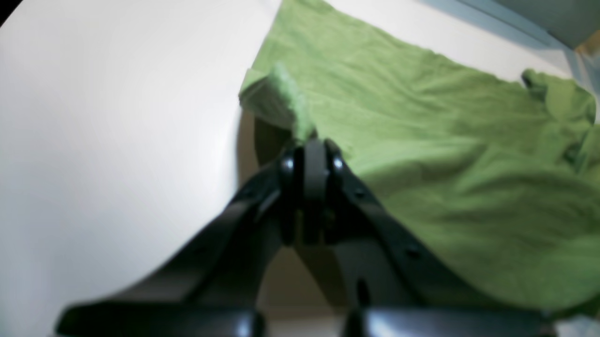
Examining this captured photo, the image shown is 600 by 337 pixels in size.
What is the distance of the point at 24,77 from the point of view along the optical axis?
23.1cm

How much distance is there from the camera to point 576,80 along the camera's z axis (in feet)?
1.49

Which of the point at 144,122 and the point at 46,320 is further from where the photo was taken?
the point at 144,122

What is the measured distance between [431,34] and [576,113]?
24.3 cm

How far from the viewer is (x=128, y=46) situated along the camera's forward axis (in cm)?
27.0

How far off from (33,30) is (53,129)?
0.413 feet

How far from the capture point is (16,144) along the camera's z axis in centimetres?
20.7

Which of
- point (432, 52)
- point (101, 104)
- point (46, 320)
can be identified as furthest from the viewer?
point (432, 52)

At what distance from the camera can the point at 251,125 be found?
26.6 cm

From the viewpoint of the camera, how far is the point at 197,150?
9.54 inches

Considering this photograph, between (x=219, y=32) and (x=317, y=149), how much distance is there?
0.28 m

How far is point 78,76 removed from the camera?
24.3cm

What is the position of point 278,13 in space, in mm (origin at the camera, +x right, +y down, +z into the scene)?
(-36, -212, 341)

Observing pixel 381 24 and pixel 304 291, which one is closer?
pixel 304 291

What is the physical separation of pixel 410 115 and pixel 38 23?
412 millimetres

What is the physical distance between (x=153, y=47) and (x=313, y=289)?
0.30 m

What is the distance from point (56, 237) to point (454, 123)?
399 mm

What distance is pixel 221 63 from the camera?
288 millimetres

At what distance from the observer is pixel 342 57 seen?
31.4cm

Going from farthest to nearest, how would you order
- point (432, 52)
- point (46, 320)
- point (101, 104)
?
point (432, 52) > point (101, 104) > point (46, 320)

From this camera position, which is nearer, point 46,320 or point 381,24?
point 46,320

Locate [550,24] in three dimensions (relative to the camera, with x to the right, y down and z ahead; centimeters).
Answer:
(49.9, -29.9, 50.6)

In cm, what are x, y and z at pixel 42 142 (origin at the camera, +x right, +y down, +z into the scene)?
(-22.3, -2.4, 21.2)
